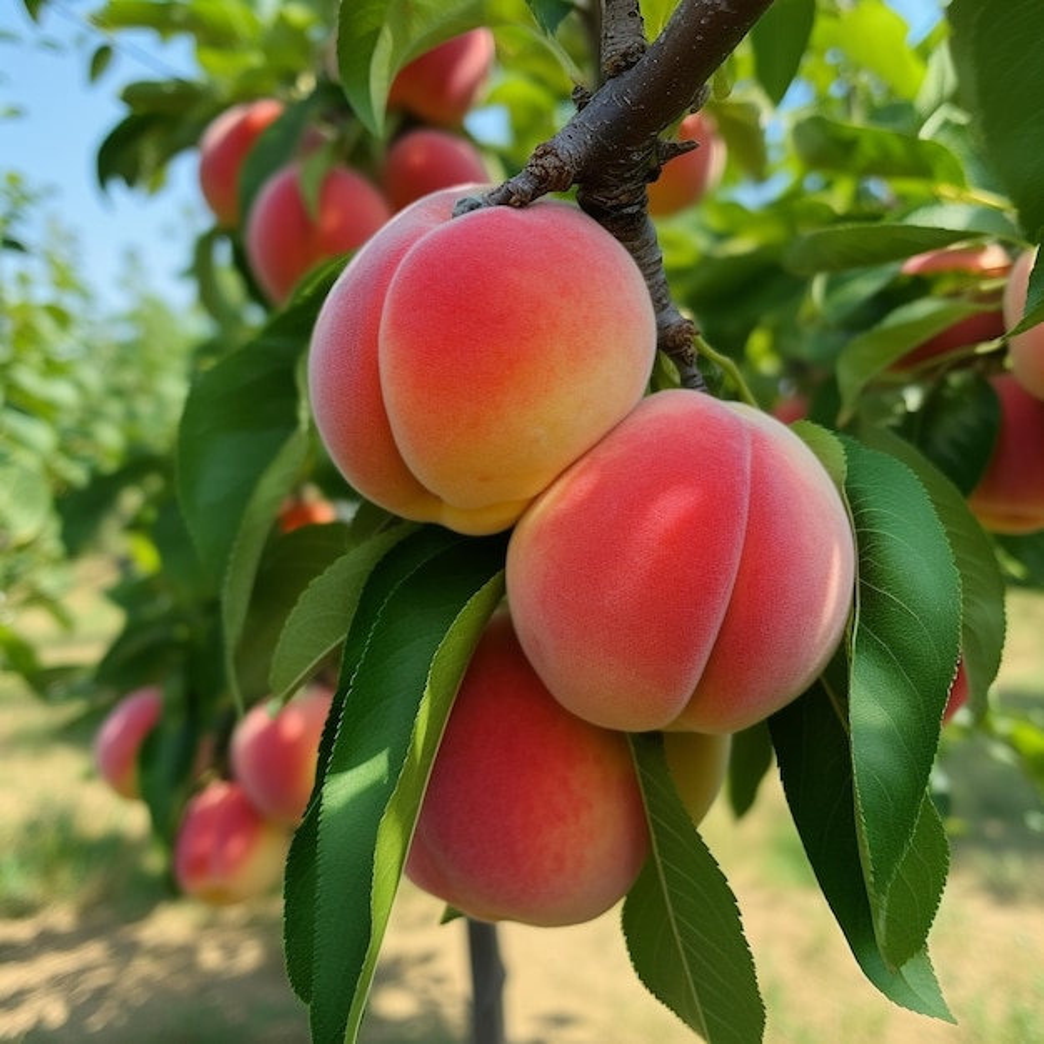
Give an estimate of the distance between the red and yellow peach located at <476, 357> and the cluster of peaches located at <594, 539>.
4.6 cm

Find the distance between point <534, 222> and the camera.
32.6 cm

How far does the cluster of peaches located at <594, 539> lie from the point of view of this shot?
31.7 cm

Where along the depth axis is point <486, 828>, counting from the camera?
34.5 cm

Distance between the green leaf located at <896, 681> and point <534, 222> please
12.5 cm

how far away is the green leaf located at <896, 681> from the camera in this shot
31.1 cm

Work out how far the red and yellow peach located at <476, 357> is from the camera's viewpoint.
31.7 cm

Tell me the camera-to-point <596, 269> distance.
32.6 cm

